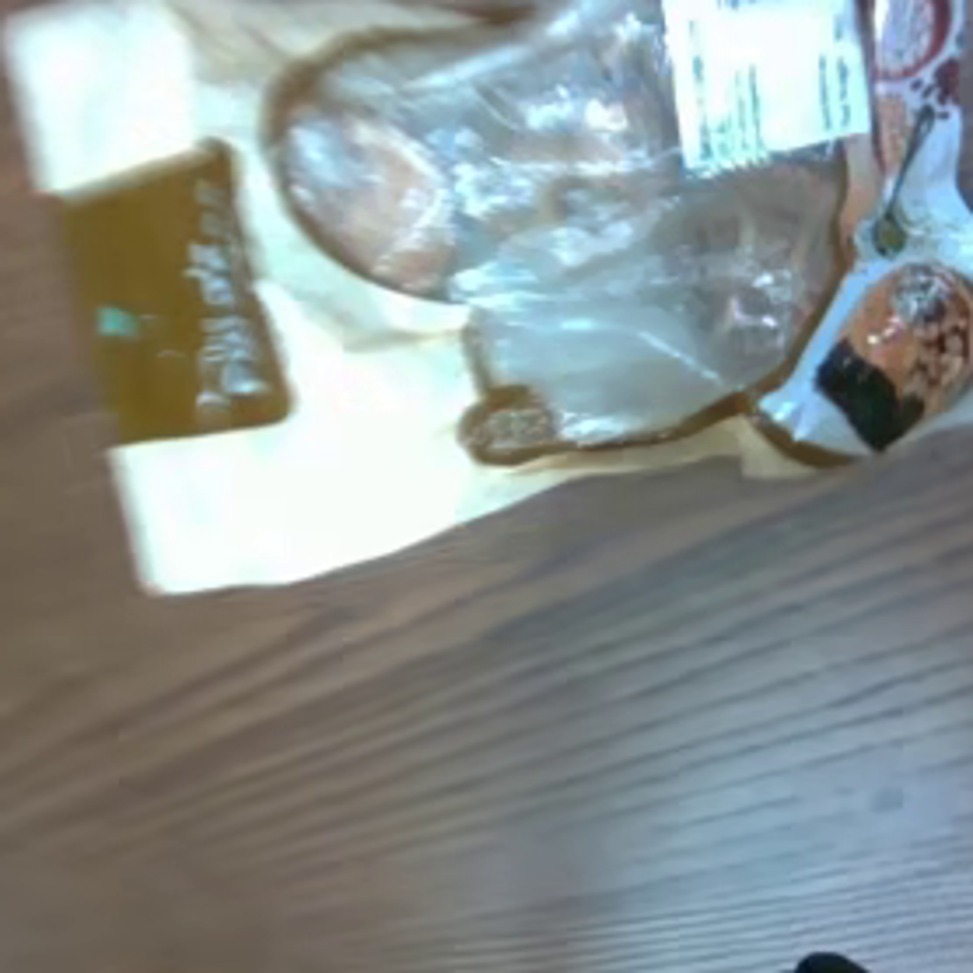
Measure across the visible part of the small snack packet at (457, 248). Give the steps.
Physical span ≈ 21.7 cm
Endpoints: (79, 295), (955, 188)
Apparent span = √((955 − 79)² + (295 − 188)²) = 883 px
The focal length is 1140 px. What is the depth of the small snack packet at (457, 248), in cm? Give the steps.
Depth = focal length × physical span ÷ apparent span = 1140 × 21.7 ÷ 883 = 28.0 cm
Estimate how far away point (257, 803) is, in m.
0.38
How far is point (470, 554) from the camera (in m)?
0.33
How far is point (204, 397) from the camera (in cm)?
30.7
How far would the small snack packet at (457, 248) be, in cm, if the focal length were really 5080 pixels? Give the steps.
Depth = focal length × physical span ÷ apparent span = 5080 × 21.7 ÷ 883 = 124.8 cm
